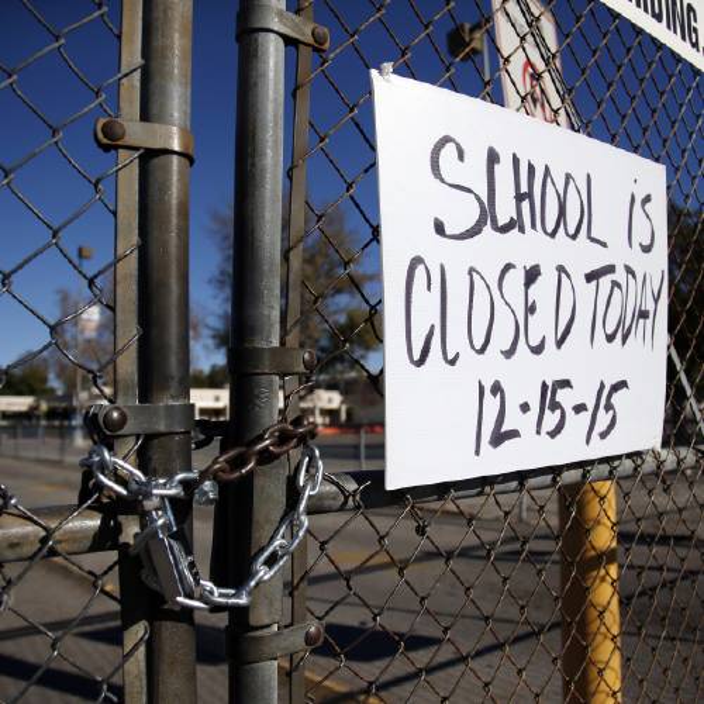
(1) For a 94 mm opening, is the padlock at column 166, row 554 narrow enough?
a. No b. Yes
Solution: b.
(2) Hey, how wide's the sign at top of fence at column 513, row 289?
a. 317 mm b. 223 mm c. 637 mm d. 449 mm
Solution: d.
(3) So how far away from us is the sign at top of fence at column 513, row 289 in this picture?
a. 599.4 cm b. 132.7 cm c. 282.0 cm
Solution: b.
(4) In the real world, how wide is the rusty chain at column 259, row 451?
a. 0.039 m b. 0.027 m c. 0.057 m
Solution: b.
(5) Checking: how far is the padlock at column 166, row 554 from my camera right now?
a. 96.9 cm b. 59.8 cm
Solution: a.
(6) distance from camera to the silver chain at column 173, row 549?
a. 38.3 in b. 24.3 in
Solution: a.
